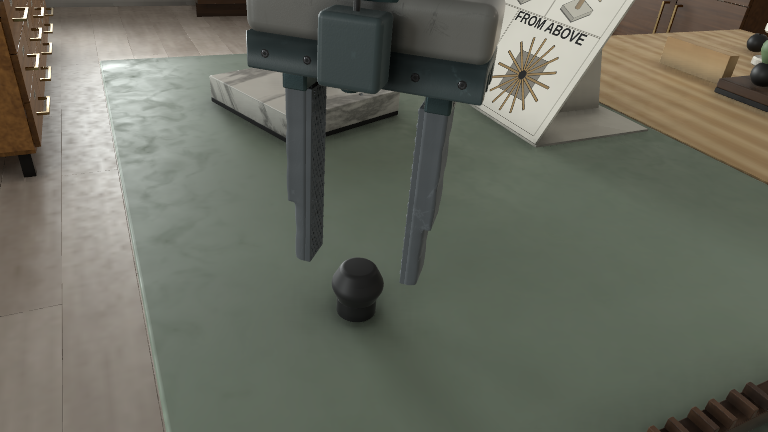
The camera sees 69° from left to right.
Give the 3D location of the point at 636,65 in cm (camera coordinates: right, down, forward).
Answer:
(46.6, -27.8, 103.9)

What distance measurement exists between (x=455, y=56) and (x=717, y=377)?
281 millimetres

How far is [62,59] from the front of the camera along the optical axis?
3188 millimetres

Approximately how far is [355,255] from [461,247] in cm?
9.2

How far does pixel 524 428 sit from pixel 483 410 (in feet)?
0.082

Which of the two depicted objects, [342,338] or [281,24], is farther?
[342,338]

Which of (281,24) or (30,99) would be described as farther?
(30,99)

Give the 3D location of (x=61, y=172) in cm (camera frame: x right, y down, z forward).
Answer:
(-120.2, -16.2, 210.1)

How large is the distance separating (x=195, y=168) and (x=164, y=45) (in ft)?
11.146

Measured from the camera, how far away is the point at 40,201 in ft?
6.298

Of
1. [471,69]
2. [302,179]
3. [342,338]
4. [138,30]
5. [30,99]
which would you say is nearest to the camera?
[471,69]

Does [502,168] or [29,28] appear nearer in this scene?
[502,168]

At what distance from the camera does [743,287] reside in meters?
0.464

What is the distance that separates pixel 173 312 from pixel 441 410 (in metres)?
0.192

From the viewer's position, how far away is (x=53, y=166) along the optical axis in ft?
6.998

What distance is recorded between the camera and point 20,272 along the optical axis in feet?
5.243

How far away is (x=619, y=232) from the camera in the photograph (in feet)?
1.718

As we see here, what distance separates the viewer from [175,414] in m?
0.316

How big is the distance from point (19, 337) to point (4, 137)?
0.872 m

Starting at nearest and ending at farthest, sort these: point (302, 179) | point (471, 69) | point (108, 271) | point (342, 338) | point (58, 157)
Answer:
point (471, 69) < point (302, 179) < point (342, 338) < point (108, 271) < point (58, 157)

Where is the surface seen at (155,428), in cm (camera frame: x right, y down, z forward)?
(-48.7, 45.3, 120.1)

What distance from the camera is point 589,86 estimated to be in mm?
781

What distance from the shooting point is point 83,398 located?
125.2cm
